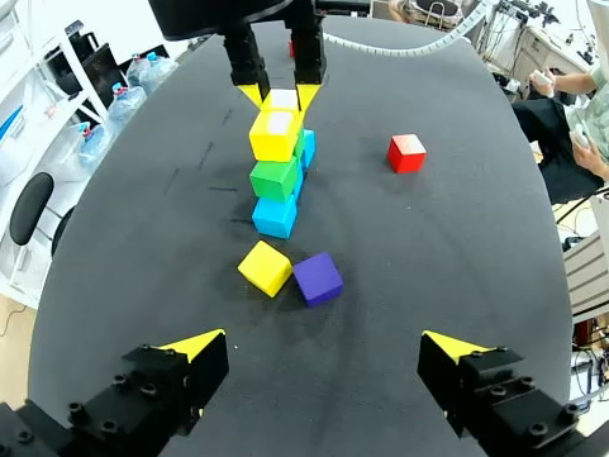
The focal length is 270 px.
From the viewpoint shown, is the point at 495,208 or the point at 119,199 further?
the point at 119,199

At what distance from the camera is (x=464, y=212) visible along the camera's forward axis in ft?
0.81

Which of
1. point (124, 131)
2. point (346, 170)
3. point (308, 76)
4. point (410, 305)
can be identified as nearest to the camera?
point (308, 76)

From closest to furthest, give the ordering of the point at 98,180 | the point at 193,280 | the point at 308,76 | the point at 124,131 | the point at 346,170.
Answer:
the point at 308,76 < the point at 193,280 < the point at 346,170 < the point at 98,180 < the point at 124,131

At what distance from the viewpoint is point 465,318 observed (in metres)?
0.20

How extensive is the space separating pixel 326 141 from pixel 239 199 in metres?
0.12

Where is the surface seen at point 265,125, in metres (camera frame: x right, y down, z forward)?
(-0.031, -0.080, 0.197)

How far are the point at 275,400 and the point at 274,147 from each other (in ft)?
0.66

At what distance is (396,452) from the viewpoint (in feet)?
0.48

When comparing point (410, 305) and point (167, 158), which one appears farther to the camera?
point (167, 158)

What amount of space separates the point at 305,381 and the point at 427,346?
12.9 centimetres

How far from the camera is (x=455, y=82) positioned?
37.6cm

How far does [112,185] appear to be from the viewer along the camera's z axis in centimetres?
30.6

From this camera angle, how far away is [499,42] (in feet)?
5.12

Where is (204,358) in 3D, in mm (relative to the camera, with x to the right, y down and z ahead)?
(-38, 48, 87)

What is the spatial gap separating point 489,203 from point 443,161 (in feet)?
0.25

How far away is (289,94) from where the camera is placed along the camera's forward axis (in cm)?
21.6

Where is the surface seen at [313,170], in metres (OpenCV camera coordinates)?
(0.009, -0.063, 0.285)

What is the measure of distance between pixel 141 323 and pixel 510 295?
1.204 feet

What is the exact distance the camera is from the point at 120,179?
1.017 feet

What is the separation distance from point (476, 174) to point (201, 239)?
32.2 centimetres

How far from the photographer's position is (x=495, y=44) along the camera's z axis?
1.61m
